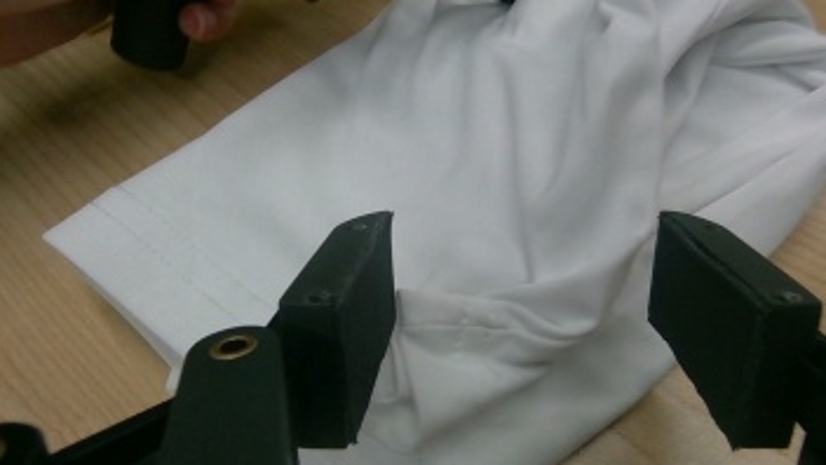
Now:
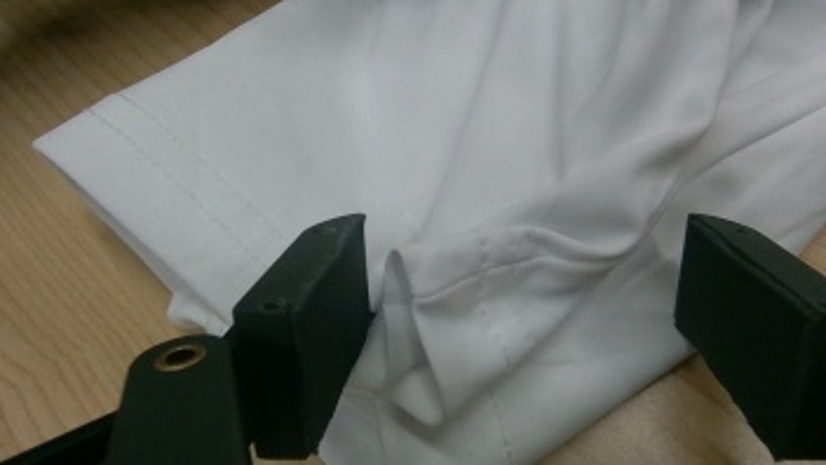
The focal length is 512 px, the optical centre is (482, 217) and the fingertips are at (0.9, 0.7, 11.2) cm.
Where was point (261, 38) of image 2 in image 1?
[248, 125]
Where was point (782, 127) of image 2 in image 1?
[708, 204]
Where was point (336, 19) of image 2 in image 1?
[315, 110]
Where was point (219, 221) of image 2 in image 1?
[215, 303]
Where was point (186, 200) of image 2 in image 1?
[182, 282]
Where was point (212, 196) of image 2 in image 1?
[205, 277]
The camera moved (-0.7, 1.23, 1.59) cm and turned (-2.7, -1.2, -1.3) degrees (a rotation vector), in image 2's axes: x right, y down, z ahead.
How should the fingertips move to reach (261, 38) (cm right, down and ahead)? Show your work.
In image 1: (248, 125)
Lens distortion: small
With the camera's turn undone = (248, 125) rotated by (2.7, 1.2, 1.3) degrees = (261, 96)
Disparity in y = 96 − 38 = 58 px
Pixels from centre = 96 − 217 = -121 px
Depth = (focal length × move down − pixels from centre × move ahead) / disparity = (512 × 1.23 − (-121) × 1.59) / 58 = (629.76 − (-192.39)) / 58 = 822.15 / 58 = 14.2 cm
Right of the camera = (x − centre x) × depth / focal length = (261 − 482) × 14.2 / 512 = -6.1 cm
Down from the camera = (y − centre y) × depth / focal length = (38 − 217) × 14.2 / 512 = -5.0 cm
Offset = (right, down, depth) − fingertips = (-6.1, -5.0, 14.2) − (0.9, 0.7, 11.2) = (-7.0, -5.7, 3.0) cm
Between the fingers? no
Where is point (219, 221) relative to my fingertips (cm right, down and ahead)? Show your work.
In image 1: (215, 303)
Lens distortion: small
With the camera's turn undone = (215, 303) rotated by (2.7, 1.2, 1.3) degrees = (229, 272)
Disparity in y = 272 − 221 = 51 px
Pixels from centre = 272 − 217 = 55 px
Depth = (focal length × move down − pixels from centre × move ahead) / disparity = (512 × 1.23 − 55 × 1.59) / 51 = (629.76 − 87.45) / 51 = 542.31 / 51 = 10.6 cm
Right of the camera = (x − centre x) × depth / focal length = (219 − 482) × 10.6 / 512 = -5.4 cm
Down from the camera = (y − centre y) × depth / focal length = (221 − 217) × 10.6 / 512 = 0.1 cm
Offset = (right, down, depth) − fingertips = (-5.4, 0.1, 10.6) − (0.9, 0.7, 11.2) = (-6.3, -0.6, -0.6) cm
Between the fingers? no
